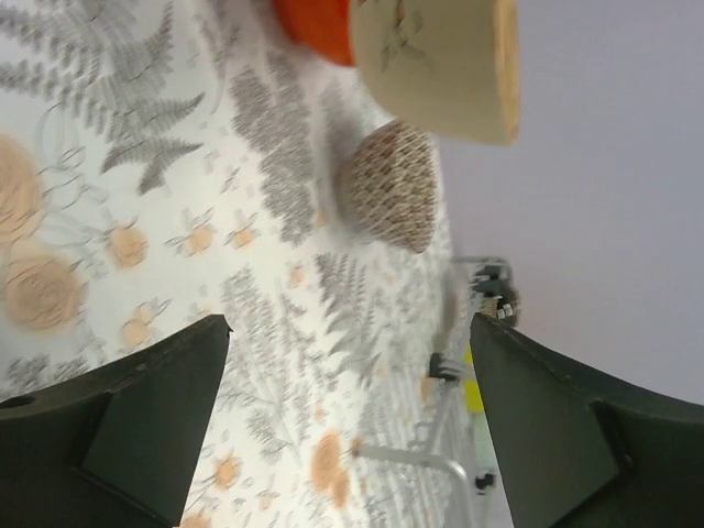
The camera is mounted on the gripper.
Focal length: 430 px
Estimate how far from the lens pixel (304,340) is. 31.8 centimeters.
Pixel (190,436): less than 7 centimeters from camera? No.
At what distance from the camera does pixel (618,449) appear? 6.6 centimeters.
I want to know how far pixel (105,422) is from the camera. 7.6 centimeters.
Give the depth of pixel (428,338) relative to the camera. 59.7 centimeters.
